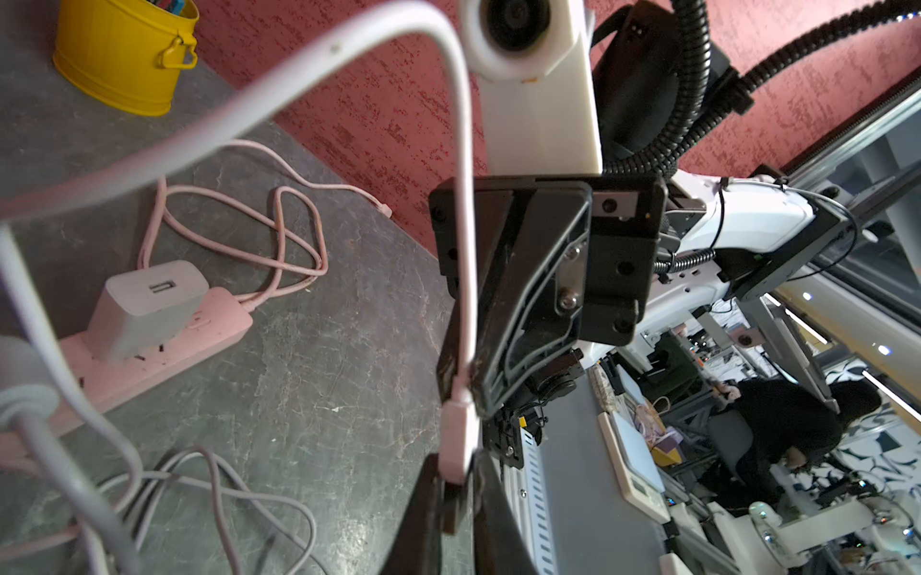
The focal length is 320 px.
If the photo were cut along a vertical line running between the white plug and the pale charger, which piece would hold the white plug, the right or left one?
Right
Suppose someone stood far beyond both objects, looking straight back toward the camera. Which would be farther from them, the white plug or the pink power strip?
The white plug
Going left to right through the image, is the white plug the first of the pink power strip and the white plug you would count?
No
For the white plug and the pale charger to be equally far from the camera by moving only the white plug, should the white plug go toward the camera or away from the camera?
Away from the camera
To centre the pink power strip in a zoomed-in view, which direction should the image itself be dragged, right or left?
Right
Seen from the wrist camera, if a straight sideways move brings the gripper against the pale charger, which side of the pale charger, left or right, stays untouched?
Left
